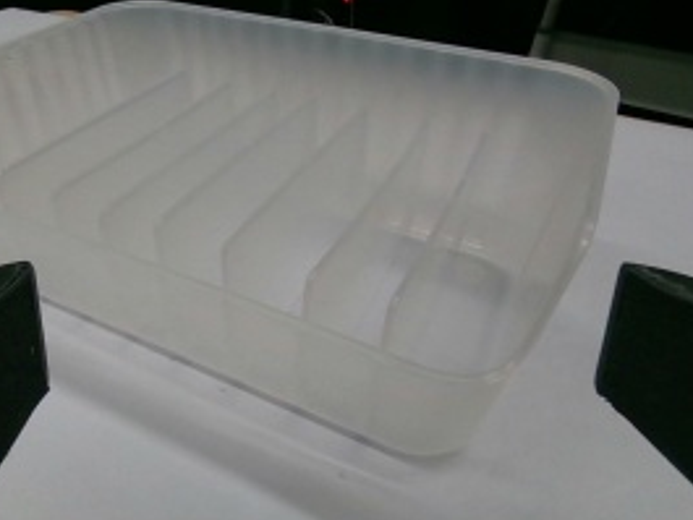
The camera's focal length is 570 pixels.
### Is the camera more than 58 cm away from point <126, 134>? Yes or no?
No.

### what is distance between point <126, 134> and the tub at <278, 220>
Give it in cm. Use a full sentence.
distance from point <126, 134> to the tub at <278, 220> is roughly 10.2 cm

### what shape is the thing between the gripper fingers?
it's roughly rectangular with rounded corners.

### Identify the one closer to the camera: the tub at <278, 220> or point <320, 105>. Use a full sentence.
From the camera's viewpoint, the closer of the tub at <278, 220> and point <320, 105> is the tub at <278, 220>.

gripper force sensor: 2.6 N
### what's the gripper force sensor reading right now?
the gripper force sensor reads 2.6 N.

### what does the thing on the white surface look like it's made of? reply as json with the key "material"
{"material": "plastic"}

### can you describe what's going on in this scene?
a cloudy, see-through container with a row of thin dividers inside sits on a white surface. two dark gripper fingers poke in from the left and right edges, and the background at the top is mostly dark.

